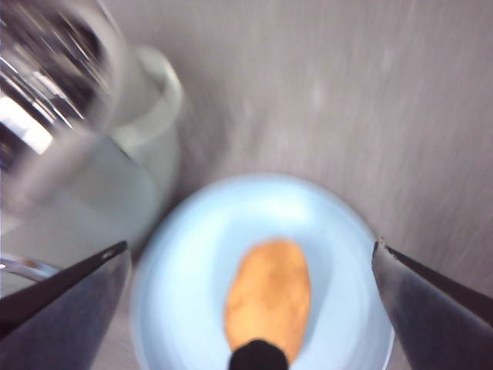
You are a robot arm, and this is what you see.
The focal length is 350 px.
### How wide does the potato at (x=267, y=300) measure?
5.7cm.

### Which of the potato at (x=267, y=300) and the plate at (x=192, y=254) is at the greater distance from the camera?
The plate.

